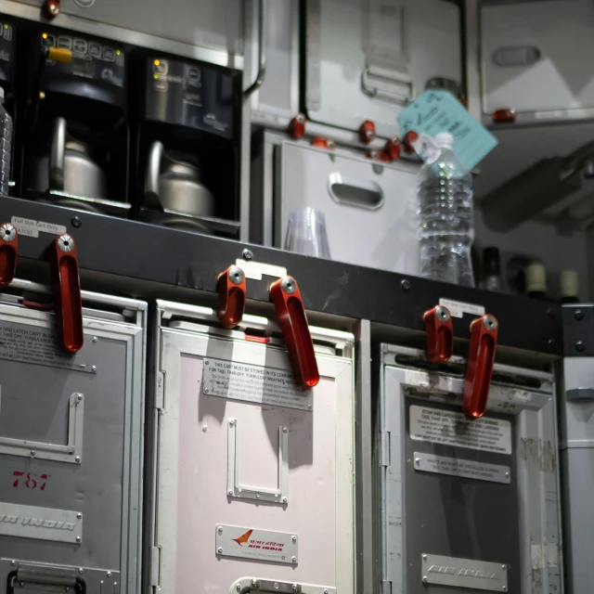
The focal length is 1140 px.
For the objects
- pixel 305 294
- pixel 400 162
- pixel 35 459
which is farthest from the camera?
pixel 400 162

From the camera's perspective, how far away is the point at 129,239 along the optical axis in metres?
2.30

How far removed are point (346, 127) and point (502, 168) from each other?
68 centimetres

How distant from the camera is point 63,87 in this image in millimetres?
2477

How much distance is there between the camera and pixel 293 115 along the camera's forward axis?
2.92 m

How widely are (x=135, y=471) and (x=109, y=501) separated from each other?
0.26ft

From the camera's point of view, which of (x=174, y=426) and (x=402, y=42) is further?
(x=402, y=42)

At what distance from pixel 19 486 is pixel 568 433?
132cm

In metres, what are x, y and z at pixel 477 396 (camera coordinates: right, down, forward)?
(0.41, 0.22, 2.57)

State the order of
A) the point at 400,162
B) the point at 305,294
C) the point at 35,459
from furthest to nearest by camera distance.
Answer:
the point at 400,162
the point at 305,294
the point at 35,459

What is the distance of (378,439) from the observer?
2.49 metres

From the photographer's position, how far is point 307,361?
2379 millimetres

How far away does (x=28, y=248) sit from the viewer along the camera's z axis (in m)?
2.20

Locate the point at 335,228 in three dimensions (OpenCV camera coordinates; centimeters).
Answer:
(10, -17, 284)

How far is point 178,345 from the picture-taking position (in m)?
2.30

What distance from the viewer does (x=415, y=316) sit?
261 cm

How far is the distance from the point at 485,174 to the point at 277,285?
128cm

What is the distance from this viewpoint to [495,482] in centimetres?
260

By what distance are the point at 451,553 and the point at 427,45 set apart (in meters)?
1.42

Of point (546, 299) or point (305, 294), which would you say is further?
point (546, 299)

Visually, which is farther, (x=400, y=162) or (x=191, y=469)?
(x=400, y=162)

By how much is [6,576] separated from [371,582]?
2.50 feet

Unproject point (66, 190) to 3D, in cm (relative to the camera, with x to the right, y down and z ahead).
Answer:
(-50, -23, 249)
